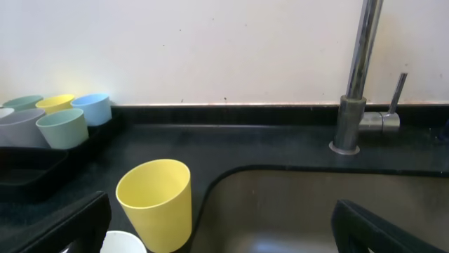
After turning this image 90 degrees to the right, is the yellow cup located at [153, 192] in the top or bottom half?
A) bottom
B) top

B)

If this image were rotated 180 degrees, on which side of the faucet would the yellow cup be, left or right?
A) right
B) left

A)

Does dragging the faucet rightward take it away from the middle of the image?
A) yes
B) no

A)

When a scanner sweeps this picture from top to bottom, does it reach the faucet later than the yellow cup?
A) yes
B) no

B)

